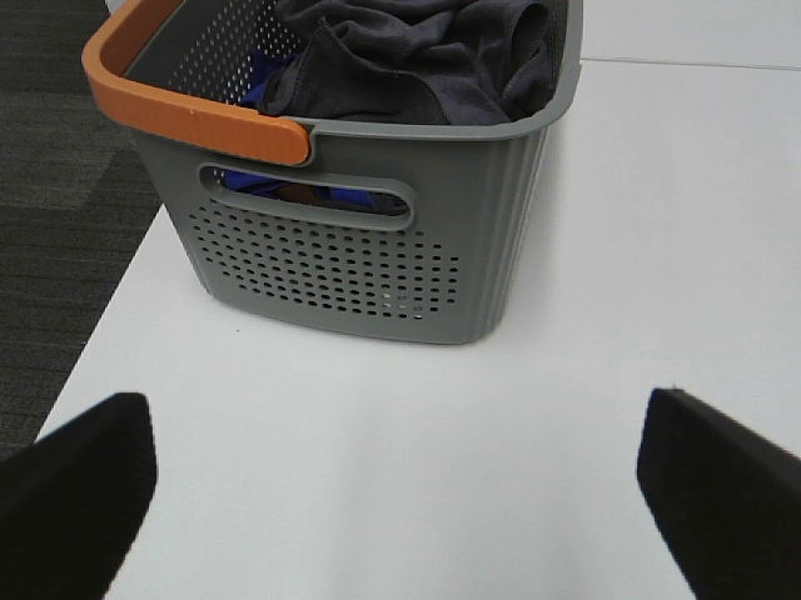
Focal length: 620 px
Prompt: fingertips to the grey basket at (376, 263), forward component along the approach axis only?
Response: About 9.7 inches.

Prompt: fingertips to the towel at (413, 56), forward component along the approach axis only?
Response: About 17.2 inches.

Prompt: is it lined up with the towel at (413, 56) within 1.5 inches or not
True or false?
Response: False.

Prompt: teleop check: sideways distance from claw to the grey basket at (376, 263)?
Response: Left: 0.4 inches.

